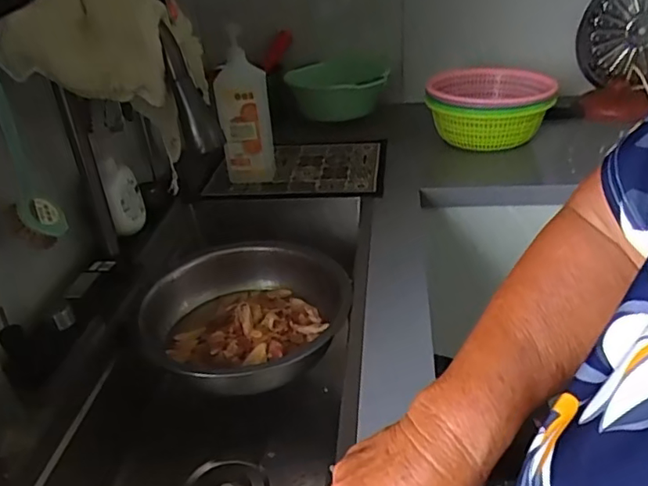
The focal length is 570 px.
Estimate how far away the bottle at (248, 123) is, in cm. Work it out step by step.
Endpoints: (235, 44), (251, 184)
Real size ≈ 27.4 cm
Size in the image = √((251 − 235)² + (184 − 44)²) = 141 px
Distance = focal length × real size ÷ size in the image = 570 × 27.4 ÷ 141 = 110.8 cm
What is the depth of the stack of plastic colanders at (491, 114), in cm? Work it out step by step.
Endpoints: (425, 98), (558, 98)
Real size ≈ 29.2 cm
Size in the image = 558 − 425 = 133 px
Distance = focal length × real size ÷ size in the image = 570 × 29.2 ÷ 133 = 125.1 cm
